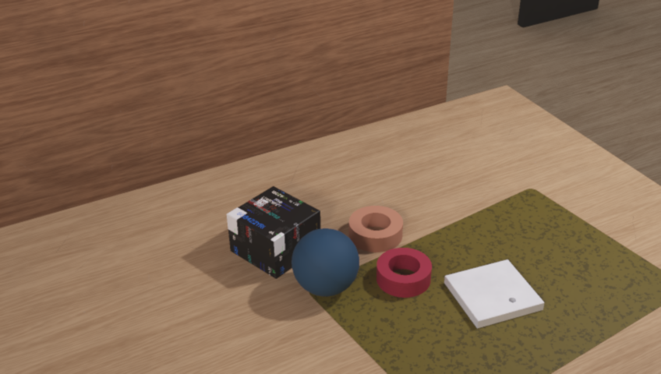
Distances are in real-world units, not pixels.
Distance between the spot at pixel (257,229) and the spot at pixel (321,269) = 0.09 m
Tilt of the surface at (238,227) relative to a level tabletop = 90°
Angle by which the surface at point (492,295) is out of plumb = 90°
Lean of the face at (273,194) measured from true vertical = 90°
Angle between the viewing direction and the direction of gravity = 55°
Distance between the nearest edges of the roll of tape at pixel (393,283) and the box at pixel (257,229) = 0.07 m
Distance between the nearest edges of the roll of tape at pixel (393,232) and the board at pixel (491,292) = 0.07 m
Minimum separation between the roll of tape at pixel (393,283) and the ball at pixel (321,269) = 0.02 m
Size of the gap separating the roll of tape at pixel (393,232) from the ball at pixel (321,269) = 0.04 m
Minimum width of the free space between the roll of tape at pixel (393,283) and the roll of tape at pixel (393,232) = 0.02 m
